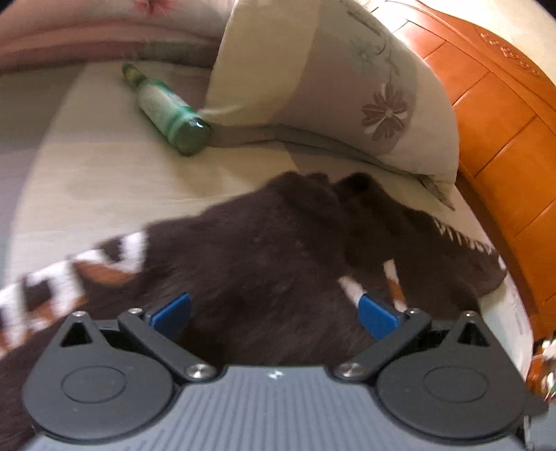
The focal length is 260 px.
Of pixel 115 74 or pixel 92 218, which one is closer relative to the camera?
pixel 92 218

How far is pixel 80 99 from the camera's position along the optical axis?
0.27 metres

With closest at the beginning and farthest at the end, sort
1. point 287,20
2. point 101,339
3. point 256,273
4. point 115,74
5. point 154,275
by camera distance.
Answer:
point 101,339, point 154,275, point 256,273, point 287,20, point 115,74

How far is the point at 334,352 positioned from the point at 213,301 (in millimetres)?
111

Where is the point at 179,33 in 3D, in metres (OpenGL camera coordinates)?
(-0.181, 0.373, -0.356)

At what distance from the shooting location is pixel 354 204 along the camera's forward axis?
1.067ft

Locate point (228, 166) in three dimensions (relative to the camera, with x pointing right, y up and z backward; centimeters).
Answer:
(-5.8, 7.9, -30.5)

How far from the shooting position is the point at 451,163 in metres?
0.53

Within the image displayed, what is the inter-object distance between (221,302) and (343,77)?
0.33 m

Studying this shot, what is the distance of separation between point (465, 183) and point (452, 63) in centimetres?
52.9

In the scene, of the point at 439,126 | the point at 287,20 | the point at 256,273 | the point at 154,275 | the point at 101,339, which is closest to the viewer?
the point at 101,339

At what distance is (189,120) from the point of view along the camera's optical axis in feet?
0.87

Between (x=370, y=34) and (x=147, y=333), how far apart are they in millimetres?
473

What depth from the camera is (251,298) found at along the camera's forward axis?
0.665 feet

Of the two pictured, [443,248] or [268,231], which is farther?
[443,248]

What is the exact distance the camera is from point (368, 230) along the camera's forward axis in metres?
0.32

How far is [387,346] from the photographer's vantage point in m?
0.07

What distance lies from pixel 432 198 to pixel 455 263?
8.67 inches

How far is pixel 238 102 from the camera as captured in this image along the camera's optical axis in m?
0.30

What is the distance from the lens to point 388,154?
0.45 metres

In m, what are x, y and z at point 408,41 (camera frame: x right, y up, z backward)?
(0.637, 0.912, -0.868)

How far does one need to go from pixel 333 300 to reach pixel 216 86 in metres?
0.29

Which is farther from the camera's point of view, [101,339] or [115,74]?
[115,74]
